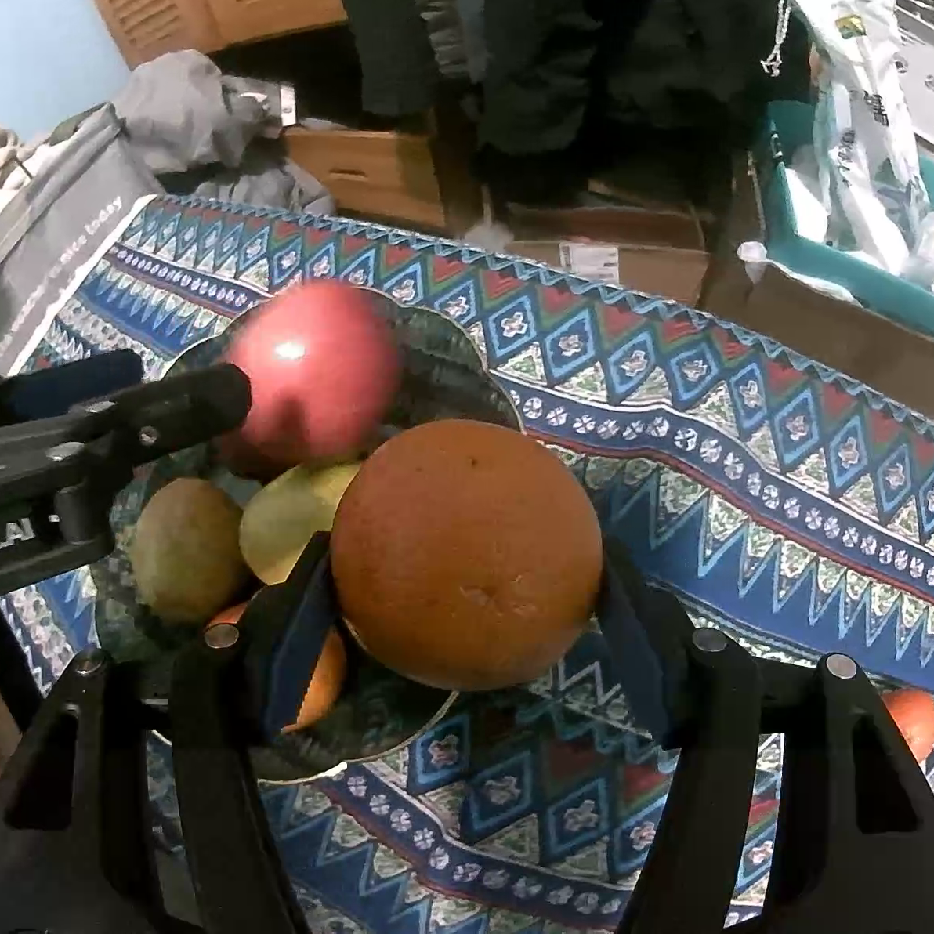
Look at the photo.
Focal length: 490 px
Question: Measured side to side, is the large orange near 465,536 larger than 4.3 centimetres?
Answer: yes

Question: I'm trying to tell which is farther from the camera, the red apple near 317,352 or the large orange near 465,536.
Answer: the red apple

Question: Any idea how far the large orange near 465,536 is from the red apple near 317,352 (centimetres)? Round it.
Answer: 10 centimetres

